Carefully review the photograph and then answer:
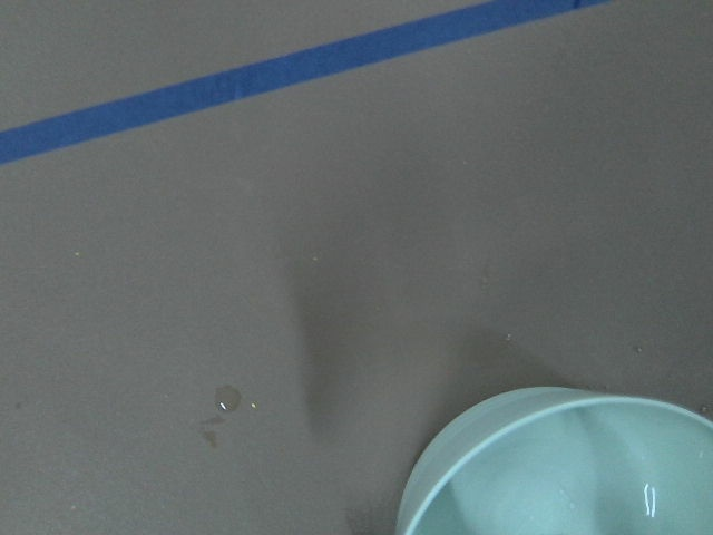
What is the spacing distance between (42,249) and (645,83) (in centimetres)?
21.6

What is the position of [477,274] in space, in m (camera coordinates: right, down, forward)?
(0.043, 0.002, 0.184)

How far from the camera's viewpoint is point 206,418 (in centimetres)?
18.0

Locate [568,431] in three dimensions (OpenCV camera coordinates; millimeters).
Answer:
(76, 58, 184)

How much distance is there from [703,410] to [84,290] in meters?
0.229

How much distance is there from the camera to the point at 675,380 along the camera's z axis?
0.194 meters

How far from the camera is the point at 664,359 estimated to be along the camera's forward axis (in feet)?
0.631

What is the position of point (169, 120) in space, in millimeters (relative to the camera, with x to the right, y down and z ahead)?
(-62, -49, 172)

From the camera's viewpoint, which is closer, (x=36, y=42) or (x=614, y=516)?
(x=36, y=42)

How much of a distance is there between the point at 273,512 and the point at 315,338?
6.5cm

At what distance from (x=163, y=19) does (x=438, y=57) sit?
3.63 inches

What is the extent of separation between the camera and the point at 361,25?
0.174 meters

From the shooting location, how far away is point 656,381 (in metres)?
0.193

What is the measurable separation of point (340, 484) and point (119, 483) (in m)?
0.077

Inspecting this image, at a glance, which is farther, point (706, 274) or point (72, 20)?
point (706, 274)

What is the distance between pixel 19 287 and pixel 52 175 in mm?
39

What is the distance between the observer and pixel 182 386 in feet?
0.587

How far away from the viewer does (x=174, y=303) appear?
176 mm

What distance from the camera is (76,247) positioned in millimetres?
172

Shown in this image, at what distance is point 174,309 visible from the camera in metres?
0.177
